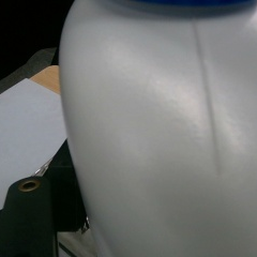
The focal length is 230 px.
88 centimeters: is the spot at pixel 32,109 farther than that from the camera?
no
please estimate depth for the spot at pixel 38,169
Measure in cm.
36.0 centimeters
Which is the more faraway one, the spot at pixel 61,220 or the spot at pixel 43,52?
the spot at pixel 43,52
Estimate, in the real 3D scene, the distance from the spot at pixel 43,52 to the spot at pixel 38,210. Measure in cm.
154.7 centimeters
